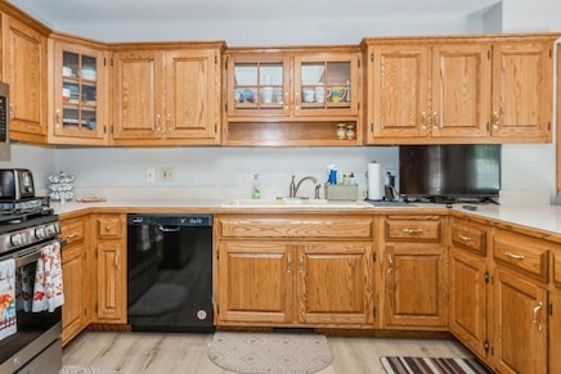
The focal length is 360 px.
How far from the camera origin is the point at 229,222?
8.20 ft

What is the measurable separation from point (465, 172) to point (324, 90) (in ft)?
4.13

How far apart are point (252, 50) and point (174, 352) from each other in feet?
7.36

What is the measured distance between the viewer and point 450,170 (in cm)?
293

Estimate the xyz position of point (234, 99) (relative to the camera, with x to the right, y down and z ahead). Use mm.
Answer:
(-380, -711, 2820)

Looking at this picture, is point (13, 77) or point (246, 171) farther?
point (246, 171)

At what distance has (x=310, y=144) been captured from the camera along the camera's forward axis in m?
2.84

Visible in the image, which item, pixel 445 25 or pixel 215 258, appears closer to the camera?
pixel 215 258

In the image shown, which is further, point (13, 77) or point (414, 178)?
point (414, 178)

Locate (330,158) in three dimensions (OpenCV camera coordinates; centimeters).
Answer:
(41, -25, 309)

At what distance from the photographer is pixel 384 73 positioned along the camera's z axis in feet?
8.82

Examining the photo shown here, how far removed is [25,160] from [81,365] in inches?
60.8

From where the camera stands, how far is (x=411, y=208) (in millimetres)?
2561

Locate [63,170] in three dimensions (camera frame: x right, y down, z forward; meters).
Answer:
(-1.93, -0.15, 2.99)

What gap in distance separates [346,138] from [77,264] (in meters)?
2.19

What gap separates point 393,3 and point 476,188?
5.12 ft

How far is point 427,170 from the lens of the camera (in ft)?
9.64

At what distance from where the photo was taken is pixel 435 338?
8.72ft

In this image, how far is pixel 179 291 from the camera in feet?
8.17

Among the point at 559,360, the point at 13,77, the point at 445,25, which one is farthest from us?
the point at 445,25

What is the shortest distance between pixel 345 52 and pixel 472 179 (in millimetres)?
1395

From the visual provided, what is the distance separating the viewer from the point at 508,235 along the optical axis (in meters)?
1.97

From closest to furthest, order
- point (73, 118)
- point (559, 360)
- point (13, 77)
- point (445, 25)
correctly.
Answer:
point (559, 360)
point (13, 77)
point (73, 118)
point (445, 25)
